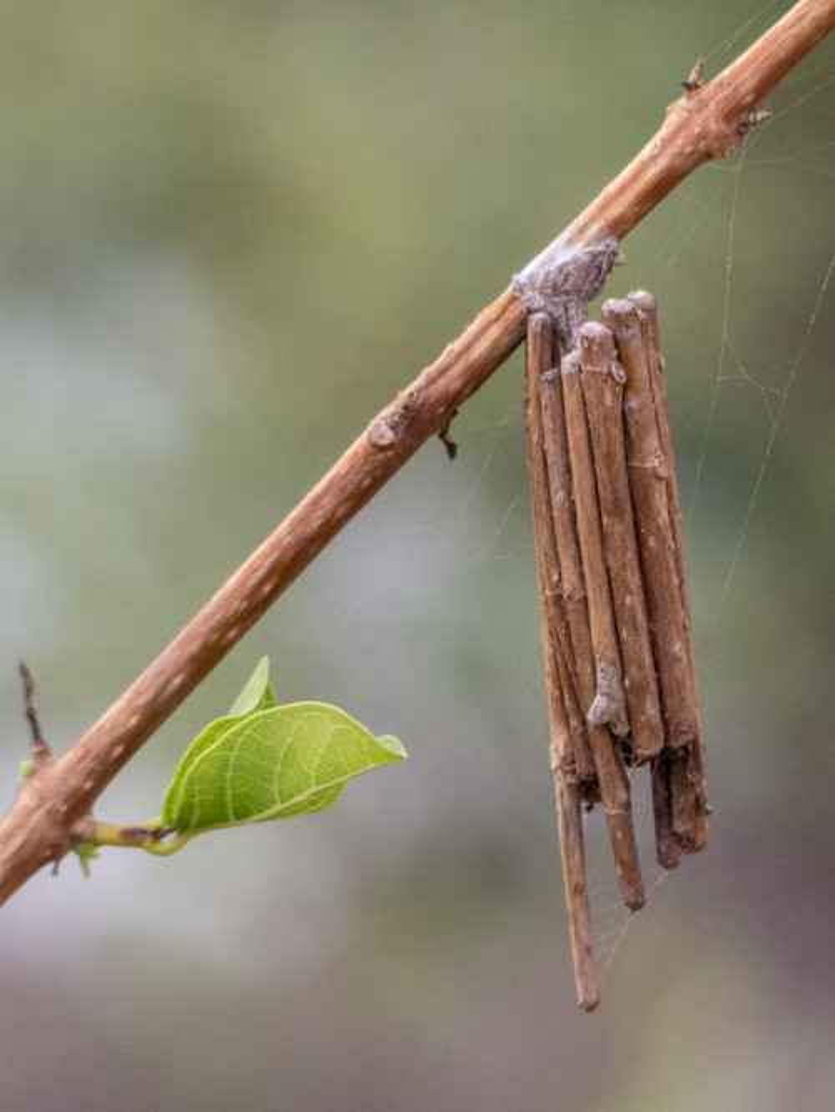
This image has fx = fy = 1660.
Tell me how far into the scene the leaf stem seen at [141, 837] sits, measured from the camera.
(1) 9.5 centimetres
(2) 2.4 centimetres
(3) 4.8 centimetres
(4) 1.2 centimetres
1

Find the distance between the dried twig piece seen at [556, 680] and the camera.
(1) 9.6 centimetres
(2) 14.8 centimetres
1

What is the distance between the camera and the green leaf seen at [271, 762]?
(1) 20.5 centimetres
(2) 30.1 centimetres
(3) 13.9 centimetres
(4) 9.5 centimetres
4

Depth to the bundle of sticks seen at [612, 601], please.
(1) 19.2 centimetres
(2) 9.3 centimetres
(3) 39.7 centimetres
2

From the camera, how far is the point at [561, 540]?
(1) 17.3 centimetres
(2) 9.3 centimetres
2

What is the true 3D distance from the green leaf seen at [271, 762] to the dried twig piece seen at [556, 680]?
1.7 centimetres.

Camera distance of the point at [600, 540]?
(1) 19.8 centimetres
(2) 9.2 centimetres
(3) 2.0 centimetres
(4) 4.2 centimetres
2

